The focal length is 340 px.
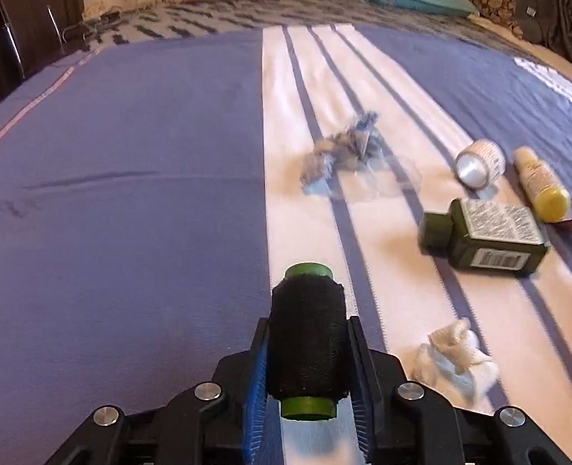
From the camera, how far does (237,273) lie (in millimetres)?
181

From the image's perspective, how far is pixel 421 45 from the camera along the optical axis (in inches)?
22.40

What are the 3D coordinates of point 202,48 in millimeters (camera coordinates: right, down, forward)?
(-154, -328, 529)

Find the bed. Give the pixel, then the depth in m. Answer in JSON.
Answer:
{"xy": [88, 230], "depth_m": 0.205}

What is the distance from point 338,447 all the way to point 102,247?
17.6 cm

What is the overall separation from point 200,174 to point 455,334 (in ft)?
0.657

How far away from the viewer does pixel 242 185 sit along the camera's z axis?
0.236 meters

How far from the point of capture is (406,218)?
0.210 m

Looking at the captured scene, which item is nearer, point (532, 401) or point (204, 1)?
point (532, 401)

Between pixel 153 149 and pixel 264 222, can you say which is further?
pixel 153 149

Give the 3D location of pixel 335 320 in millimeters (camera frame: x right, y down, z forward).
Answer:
(16, 29, 109)

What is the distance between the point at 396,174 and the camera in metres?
0.244

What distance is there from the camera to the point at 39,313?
158 mm

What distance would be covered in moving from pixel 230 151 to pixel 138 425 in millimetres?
232

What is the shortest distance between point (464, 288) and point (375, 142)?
0.126 meters

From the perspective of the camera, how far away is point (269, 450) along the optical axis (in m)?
0.115

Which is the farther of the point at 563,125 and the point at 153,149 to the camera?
the point at 563,125

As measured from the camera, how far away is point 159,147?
0.277 meters
